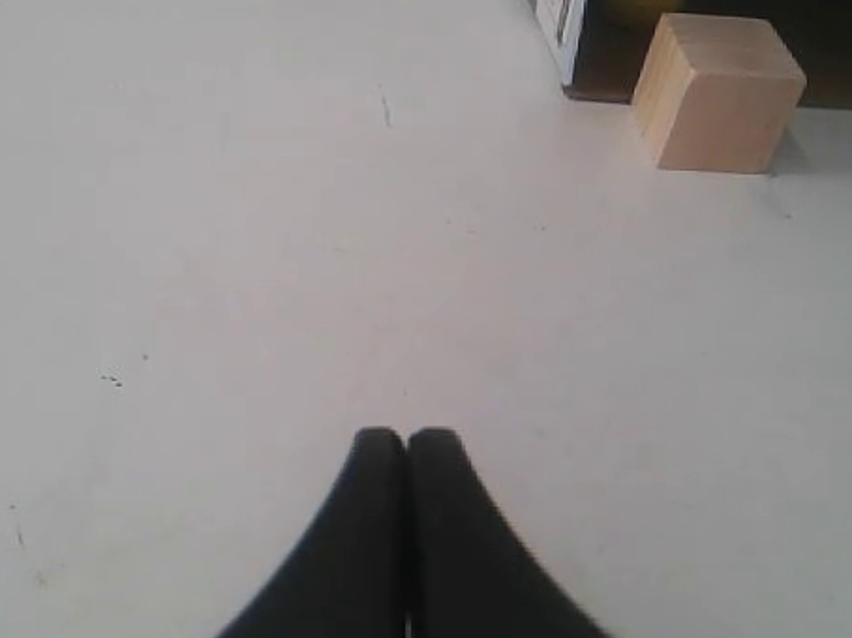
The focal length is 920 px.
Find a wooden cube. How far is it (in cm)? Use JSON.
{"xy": [719, 89], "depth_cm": 47.0}
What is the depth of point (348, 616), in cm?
7.5
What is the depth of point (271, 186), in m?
0.46
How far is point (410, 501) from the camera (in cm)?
9.5
